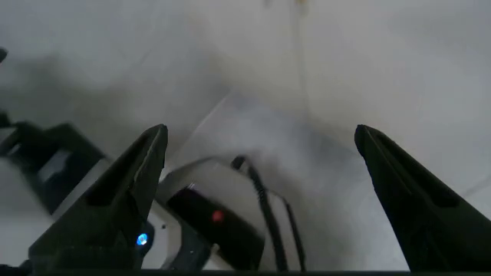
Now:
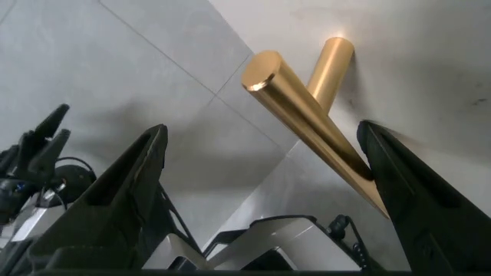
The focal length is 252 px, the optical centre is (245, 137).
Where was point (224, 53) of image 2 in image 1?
[145, 27]
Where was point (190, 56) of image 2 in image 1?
[115, 23]
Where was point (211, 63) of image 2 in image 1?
[133, 33]
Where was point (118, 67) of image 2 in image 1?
[41, 19]
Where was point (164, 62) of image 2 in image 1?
[89, 24]
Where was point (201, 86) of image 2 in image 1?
[122, 53]
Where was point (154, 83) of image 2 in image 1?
[77, 43]
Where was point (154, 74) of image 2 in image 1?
[78, 34]
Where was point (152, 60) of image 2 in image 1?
[78, 20]
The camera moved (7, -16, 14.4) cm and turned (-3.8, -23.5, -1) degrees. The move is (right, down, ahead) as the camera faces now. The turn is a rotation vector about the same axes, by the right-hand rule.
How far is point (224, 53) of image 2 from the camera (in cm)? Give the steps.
Match in image 1: (145, 27)
Lens distortion: small
With the camera's turn undone = (145, 27) rotated by (3.8, 23.5, 1) degrees = (254, 14)
Disparity in y = 14 - 53 = -39 px
Pixels from centre = 14 - 137 = -123 px
Depth = (focal length * move down - pixels from centre * move ahead) / disparity = (252 * (-16) - (-123) * 14.4) / (-39) = (-4032 - (-1771.2)) / (-39) = -2260.8 / (-39) = 58.0 cm
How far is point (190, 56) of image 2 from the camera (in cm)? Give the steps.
Match in image 1: (115, 23)
Lens distortion: small
With the camera's turn undone = (115, 23) rotated by (3.8, 23.5, 1) degrees = (228, 15)
Disparity in y = 15 - 56 = -41 px
Pixels from centre = 15 - 137 = -122 px
Depth = (focal length * move down - pixels from centre * move ahead) / disparity = (252 * (-16) - (-122) * 14.4) / (-41) = (-4032 - (-1756.8)) / (-41) = -2275.2 / (-41) = 55.5 cm
